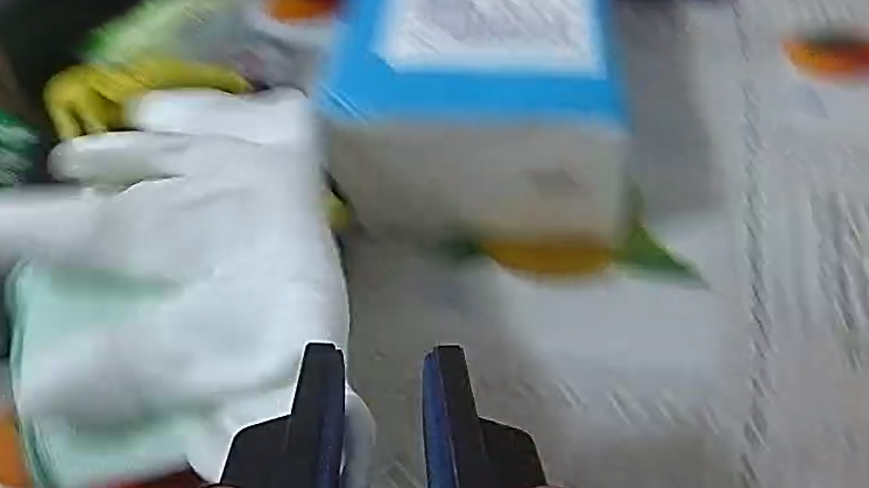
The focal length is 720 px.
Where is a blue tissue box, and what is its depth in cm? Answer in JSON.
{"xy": [468, 103], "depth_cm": 19.8}
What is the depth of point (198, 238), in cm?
17.0
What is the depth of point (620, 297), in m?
0.212
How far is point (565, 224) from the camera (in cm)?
22.4
